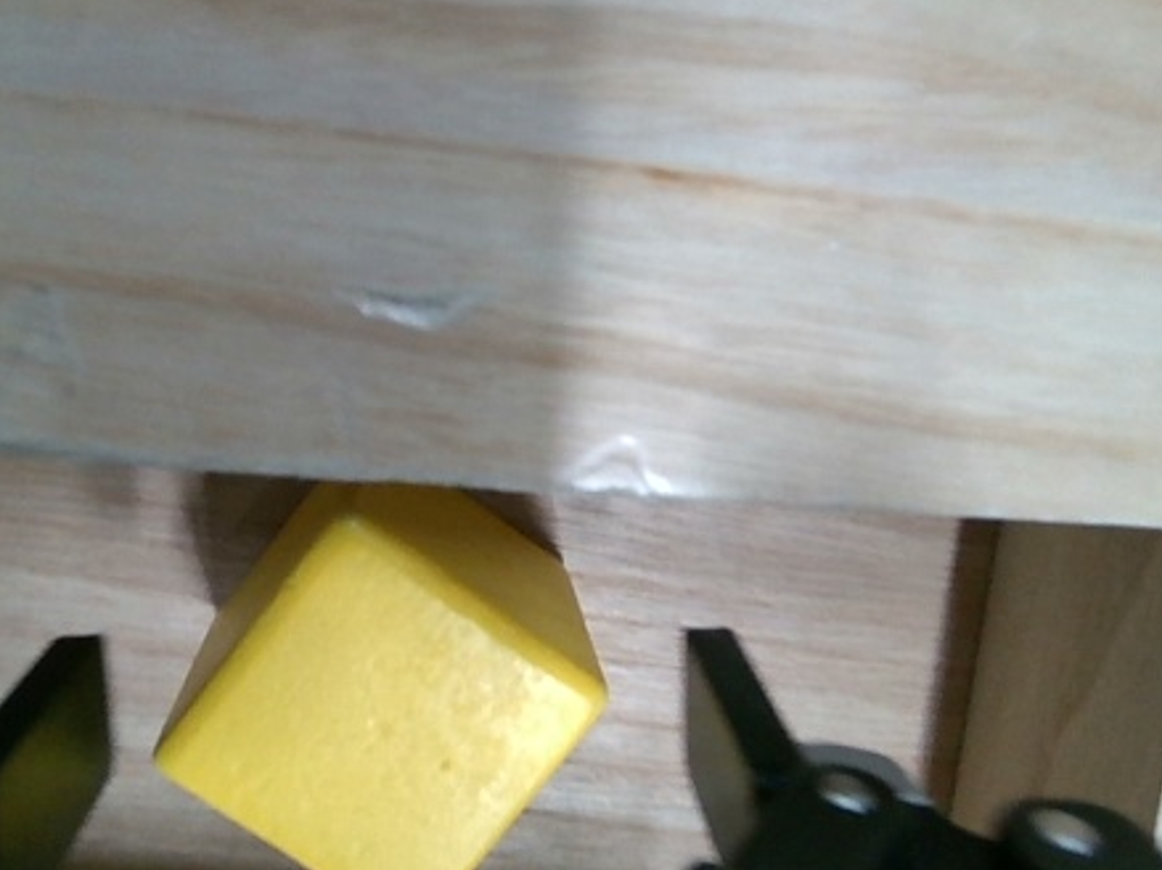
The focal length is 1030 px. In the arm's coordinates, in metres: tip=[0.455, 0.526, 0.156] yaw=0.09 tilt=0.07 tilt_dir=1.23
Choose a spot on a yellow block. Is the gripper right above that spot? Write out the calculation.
Yellow block: pixel (395, 678)
Where the gripper would land: (397, 656)
Gap right in the picture: about 0.000 m
Gap up in the picture: about 0.002 m
Picture right, in the arm's axes = (cos(yaw), sin(yaw)) = (cos(0.09), sin(0.09)) = (0.996, 0.090)
Picture up, in the arm's axes = (-sin(yaw), cos(yaw)) = (-0.090, 0.996)
Move = gap right * picture right + gap up * picture up = 0.000 * (0.996, 0.090) + 0.002 * (-0.090, 0.996) = (0.000, 0.002) m
Target = tip + move = (0.455, 0.526) + (0.000, 0.002) = (0.455, 0.528) m
Distance to move = sqrt(0.000^2 + 0.002^2) = 0.002 m
Lined up (within 0.02 m)? 0.002 < 0.02, so yes
